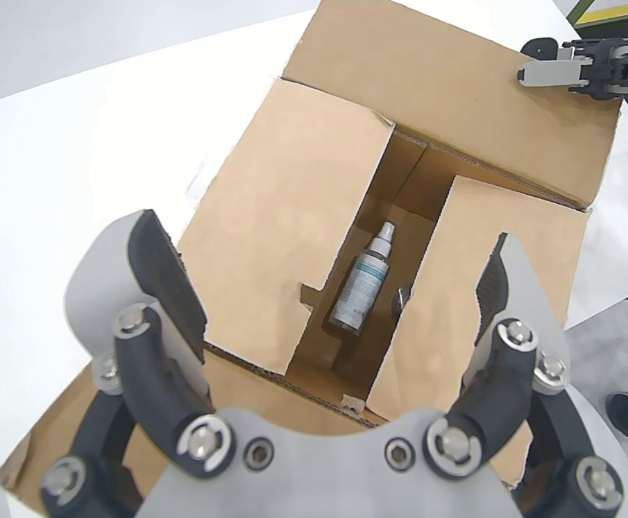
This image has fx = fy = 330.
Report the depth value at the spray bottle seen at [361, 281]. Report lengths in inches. The estimated depth of the spray bottle seen at [361, 281] from the camera is 14.8 inches.
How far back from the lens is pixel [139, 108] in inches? From the look of it, pixel [139, 108] is 18.2 inches from the camera.
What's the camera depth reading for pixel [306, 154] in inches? From the viewpoint of this photo, pixel [306, 154] is 10.8 inches away.
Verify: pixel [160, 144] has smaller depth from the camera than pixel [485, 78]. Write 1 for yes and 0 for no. 0
